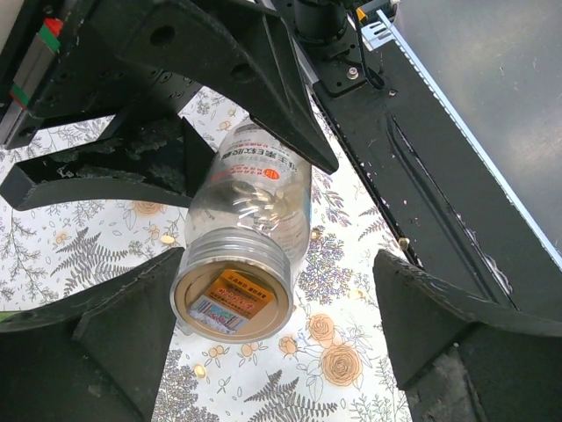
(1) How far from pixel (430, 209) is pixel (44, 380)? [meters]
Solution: Roughly 0.376 m.
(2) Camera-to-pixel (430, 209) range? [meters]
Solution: Roughly 0.375 m.
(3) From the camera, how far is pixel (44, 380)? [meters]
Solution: Roughly 0.062 m.
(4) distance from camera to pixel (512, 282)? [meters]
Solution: Roughly 0.345 m.
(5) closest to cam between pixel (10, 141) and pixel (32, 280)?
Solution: Pixel (10, 141).
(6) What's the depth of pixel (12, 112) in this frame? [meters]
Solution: Roughly 0.114 m.
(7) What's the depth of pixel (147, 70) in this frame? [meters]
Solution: Roughly 0.131 m.
